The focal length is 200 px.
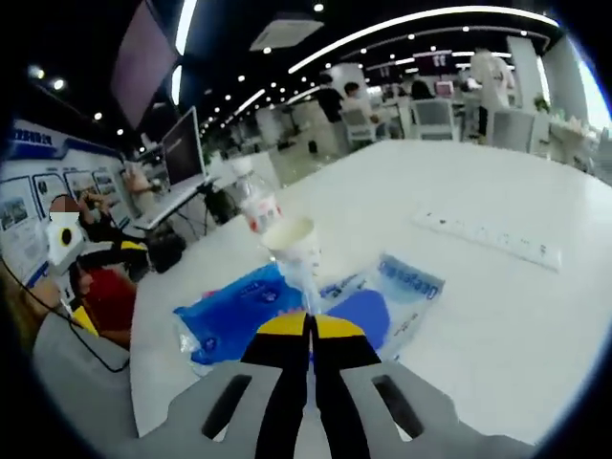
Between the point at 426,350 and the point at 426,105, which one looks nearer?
the point at 426,350

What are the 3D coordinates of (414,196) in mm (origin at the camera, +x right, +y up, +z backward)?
(216, 60, -378)

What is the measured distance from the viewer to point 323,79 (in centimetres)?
273.8

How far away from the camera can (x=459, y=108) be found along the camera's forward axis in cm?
172.4

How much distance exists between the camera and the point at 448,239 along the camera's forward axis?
0.248m

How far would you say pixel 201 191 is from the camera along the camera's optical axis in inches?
21.10

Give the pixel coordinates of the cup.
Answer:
(292, 236)

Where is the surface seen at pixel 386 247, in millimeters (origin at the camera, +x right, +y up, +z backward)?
(114, -32, -285)

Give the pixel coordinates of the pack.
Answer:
[306, 308]

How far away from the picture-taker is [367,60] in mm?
3917

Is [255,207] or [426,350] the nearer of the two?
[426,350]

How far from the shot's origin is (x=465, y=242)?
0.230 meters

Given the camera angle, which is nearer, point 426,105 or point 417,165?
point 417,165

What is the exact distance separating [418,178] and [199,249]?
59.5 cm

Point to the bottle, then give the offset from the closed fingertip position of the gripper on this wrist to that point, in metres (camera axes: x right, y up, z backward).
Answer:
[256, 203], offset (-0.089, 0.088, -0.161)

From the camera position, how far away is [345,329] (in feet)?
0.298

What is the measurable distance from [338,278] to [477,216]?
0.262 meters

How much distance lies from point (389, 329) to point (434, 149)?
2.255 feet

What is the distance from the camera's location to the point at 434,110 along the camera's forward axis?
1.437 m

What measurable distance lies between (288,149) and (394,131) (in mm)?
3078
